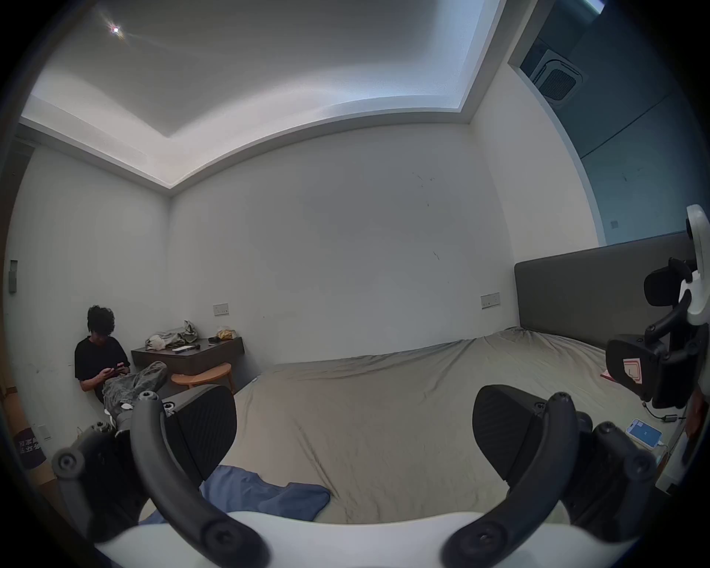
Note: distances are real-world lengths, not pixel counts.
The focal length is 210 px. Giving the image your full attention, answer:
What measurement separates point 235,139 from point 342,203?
1319 millimetres

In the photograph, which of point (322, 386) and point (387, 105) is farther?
point (387, 105)

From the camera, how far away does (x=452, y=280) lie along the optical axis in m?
1.421

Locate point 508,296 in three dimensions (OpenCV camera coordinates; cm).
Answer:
(120.5, 9.1, 136.9)

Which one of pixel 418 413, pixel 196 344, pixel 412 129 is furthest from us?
pixel 412 129

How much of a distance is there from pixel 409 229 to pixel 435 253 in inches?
9.99

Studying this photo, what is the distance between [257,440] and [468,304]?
1.515m

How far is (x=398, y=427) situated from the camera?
2.027ft

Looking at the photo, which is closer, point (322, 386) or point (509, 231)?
point (322, 386)

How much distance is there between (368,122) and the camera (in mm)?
1429

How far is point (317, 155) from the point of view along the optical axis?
1.524 metres

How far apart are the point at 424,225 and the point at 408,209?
0.551 ft

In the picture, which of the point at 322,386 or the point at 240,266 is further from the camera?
the point at 240,266

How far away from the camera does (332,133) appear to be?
151.3 cm

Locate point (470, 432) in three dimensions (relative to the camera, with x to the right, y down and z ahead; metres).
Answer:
(0.359, 0.463, 0.486)

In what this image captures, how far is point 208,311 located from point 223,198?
1.056 meters

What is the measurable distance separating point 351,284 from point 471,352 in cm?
92.8

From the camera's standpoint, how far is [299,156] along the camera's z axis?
1.539 meters

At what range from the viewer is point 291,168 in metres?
1.543

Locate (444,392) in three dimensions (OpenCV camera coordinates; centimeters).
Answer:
(38.3, 46.6, 77.7)

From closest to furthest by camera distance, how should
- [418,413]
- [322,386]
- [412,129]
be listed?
[418,413], [322,386], [412,129]

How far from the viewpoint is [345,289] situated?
148.9 cm

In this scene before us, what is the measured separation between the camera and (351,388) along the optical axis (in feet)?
3.254
